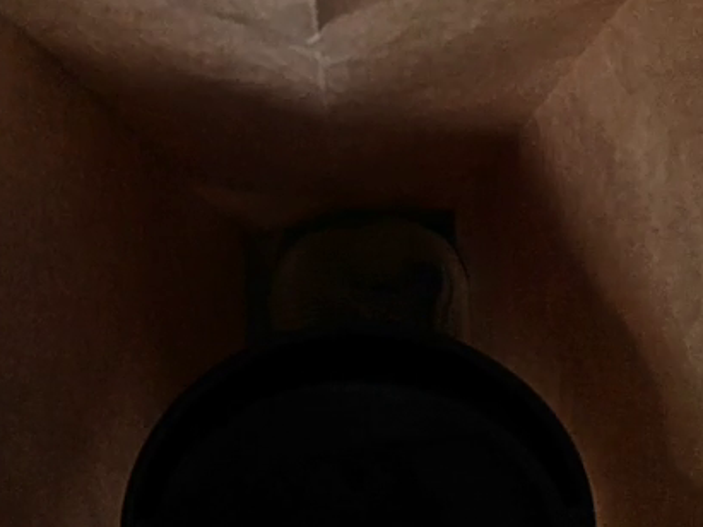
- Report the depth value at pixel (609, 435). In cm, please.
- Maybe 12.9 cm.
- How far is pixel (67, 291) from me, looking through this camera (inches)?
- Estimated at 4.9 in.
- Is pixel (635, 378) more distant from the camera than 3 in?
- yes
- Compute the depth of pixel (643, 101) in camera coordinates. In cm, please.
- About 10.4 cm from the camera.
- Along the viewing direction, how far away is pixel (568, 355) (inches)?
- 6.2 in, roughly.
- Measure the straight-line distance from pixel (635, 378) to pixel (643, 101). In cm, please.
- Around 5.9 cm, point to point.
